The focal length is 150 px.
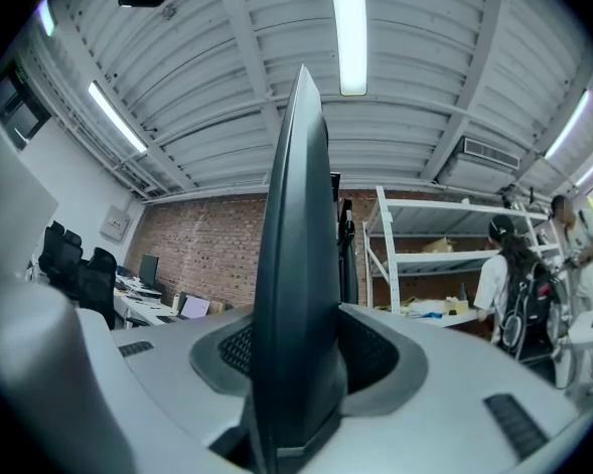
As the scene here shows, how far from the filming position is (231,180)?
248.8 centimetres

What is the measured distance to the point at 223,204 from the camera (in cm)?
222.1

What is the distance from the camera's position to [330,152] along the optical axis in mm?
1764

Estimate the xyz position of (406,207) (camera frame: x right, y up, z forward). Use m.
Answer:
(0.834, 0.221, 0.981)

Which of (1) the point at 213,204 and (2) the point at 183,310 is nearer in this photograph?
(2) the point at 183,310

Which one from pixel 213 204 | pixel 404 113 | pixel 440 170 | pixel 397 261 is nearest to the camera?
pixel 397 261

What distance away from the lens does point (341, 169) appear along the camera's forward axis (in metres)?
1.994

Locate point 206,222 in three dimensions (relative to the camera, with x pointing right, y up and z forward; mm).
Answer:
(-1366, 208, 2147)

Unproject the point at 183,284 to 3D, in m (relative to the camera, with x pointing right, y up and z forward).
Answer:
(-1.563, -0.656, 1.815)

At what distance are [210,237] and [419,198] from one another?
113.79 inches

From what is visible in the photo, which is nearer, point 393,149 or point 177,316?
point 177,316

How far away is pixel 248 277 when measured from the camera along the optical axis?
168.1 centimetres

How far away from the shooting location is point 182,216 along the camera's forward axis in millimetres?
2351

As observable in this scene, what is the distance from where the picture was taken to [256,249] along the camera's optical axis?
1802 millimetres

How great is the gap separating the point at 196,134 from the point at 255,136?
86.2 centimetres

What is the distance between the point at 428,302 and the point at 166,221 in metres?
3.871

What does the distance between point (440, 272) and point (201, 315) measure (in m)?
2.411

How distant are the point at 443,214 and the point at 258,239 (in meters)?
1.956

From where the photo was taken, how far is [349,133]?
4.824ft

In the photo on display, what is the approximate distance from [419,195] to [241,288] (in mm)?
2520

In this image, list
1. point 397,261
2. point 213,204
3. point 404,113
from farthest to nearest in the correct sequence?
point 213,204
point 404,113
point 397,261

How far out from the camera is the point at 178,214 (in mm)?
2404

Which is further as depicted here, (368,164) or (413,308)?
(368,164)
